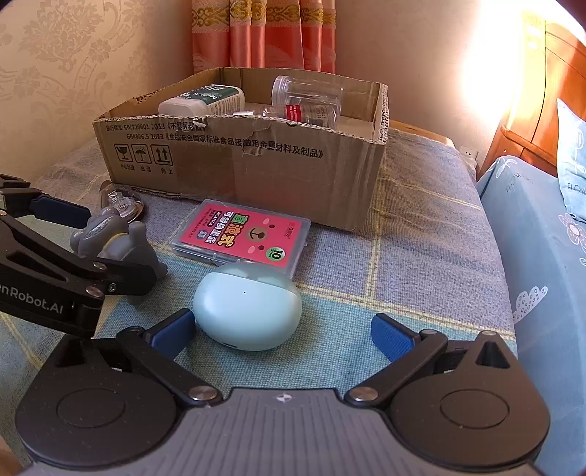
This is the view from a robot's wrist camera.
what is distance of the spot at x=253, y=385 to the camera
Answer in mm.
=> 128 millimeters
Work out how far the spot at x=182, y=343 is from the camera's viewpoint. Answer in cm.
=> 11.3 centimeters
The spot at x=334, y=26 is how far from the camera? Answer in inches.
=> 27.2 inches
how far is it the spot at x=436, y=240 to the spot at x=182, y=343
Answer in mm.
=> 200 millimeters
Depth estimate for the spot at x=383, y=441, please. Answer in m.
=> 0.041 meters
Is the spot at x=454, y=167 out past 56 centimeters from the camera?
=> nope
